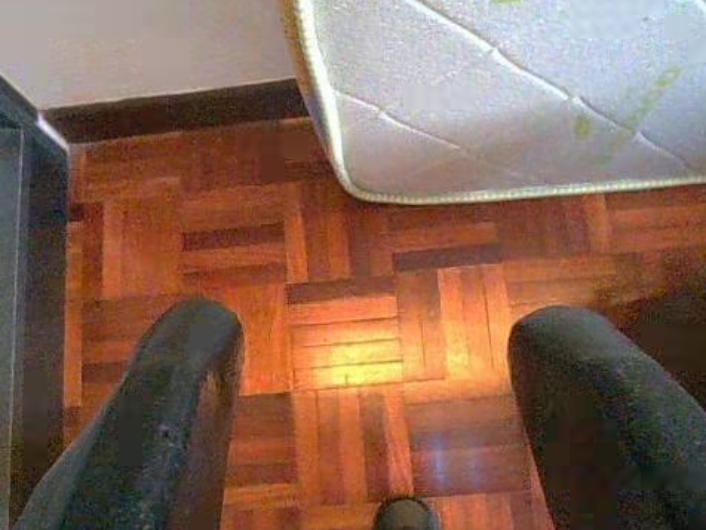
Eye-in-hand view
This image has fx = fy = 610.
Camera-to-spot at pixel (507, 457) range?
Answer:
about 630 mm
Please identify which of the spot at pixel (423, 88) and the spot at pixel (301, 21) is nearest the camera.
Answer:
the spot at pixel (301, 21)
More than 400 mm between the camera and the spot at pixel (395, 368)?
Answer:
yes
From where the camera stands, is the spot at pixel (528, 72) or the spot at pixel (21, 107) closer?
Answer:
the spot at pixel (528, 72)
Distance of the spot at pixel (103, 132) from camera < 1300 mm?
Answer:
yes
